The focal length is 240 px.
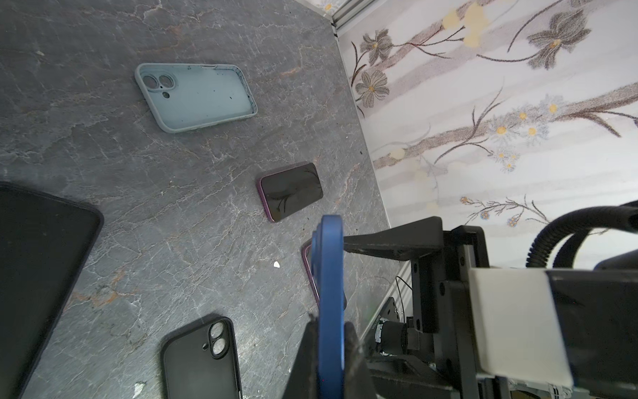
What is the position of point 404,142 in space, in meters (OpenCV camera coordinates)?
(0.264, -0.164, 0.713)

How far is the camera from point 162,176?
0.922 feet

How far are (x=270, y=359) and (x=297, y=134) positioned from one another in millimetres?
354

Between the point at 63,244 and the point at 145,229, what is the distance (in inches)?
2.27

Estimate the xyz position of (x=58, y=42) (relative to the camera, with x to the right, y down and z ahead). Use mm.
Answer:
(-244, -138, 235)

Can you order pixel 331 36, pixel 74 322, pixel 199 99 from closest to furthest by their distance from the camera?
pixel 74 322 < pixel 199 99 < pixel 331 36

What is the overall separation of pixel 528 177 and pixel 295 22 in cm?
65.8

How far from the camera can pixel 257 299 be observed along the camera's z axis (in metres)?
0.344

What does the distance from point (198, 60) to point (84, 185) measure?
0.206 m

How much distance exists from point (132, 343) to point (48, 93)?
0.740 ft

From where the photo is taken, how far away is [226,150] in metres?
0.348

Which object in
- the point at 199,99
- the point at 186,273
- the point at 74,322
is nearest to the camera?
the point at 74,322

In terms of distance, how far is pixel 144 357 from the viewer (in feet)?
0.797

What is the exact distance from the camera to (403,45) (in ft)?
2.123

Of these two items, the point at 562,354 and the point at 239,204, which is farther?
the point at 239,204

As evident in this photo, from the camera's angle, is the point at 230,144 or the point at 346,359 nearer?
the point at 346,359

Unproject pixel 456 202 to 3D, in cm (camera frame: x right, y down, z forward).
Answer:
(40.1, 0.7, 67.6)

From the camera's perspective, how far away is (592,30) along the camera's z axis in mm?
443

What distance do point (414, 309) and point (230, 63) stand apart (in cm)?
40.3

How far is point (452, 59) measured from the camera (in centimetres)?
58.9

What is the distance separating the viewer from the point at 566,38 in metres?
0.466

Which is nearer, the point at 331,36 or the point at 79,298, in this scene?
the point at 79,298

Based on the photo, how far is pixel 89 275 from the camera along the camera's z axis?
0.740 feet
